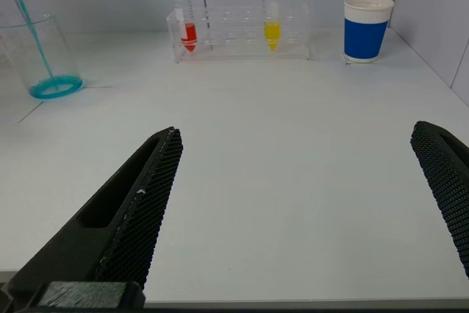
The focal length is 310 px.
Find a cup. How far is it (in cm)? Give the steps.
Position in the image: (368, 9)
Edge pixels: (344, 29), (385, 29)
Apparent size = 385 - 344 = 41 px
Real size ≈ 6.3 cm
Depth = focal length × real size / apparent size = 310 × 6.3 / 41 = 47.6 cm
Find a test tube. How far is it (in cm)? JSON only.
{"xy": [183, 4], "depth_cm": 49.3}
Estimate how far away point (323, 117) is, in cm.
39.7
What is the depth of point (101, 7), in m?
0.654
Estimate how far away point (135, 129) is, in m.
0.382
